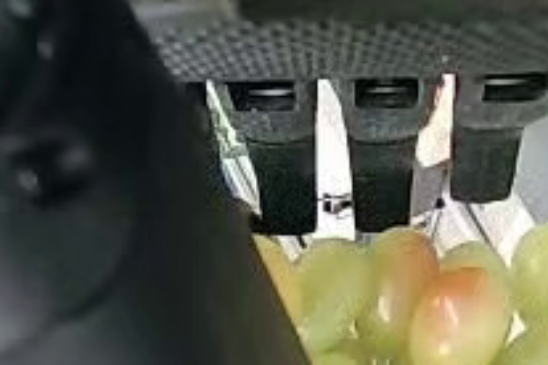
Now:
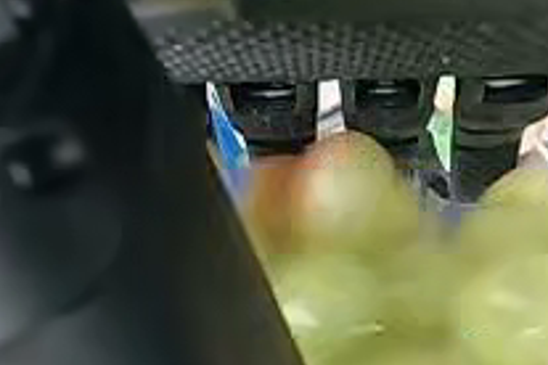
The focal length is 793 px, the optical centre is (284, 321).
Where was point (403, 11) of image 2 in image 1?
on the gripper
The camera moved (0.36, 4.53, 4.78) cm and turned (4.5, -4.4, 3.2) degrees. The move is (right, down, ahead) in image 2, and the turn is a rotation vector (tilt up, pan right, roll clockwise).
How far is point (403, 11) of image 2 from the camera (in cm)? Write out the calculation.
In image 1: it moves with the camera, so can't triangulate
Depth ≈ 7.2 cm
